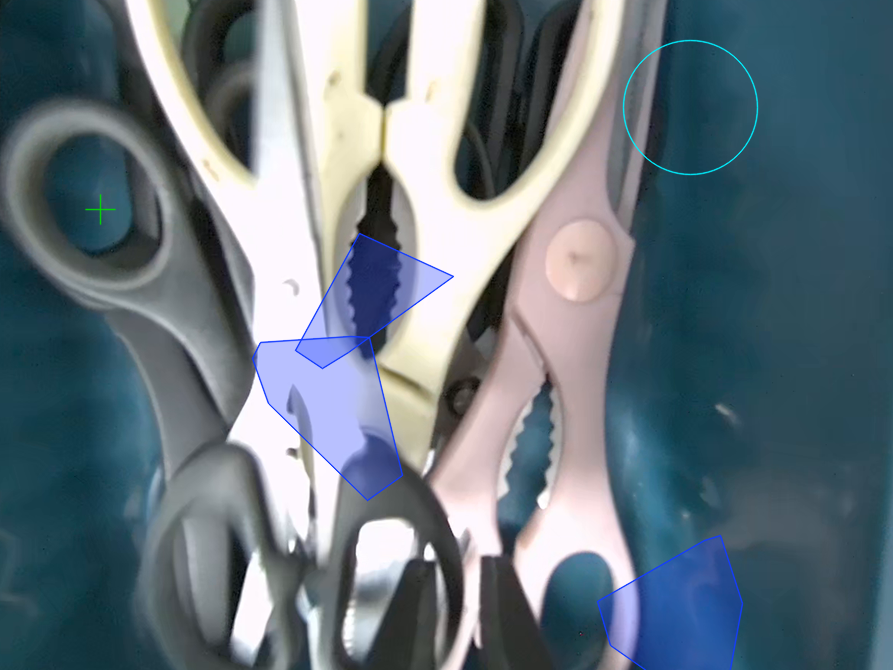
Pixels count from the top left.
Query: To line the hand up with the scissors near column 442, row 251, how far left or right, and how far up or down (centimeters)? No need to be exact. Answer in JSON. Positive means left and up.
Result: {"left_cm": 0, "up_cm": 5}
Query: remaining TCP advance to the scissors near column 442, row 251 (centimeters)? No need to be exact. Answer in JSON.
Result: {"answer_cm": 3}
